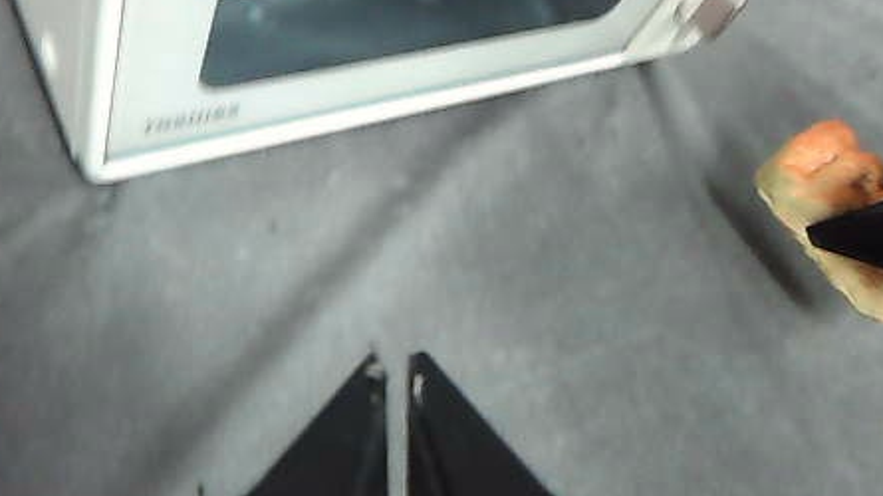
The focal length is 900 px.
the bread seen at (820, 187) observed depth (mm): 468
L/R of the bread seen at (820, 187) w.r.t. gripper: right
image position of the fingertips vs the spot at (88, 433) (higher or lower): higher
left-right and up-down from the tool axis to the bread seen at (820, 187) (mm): 218 right, 102 down
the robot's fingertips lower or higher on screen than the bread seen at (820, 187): lower
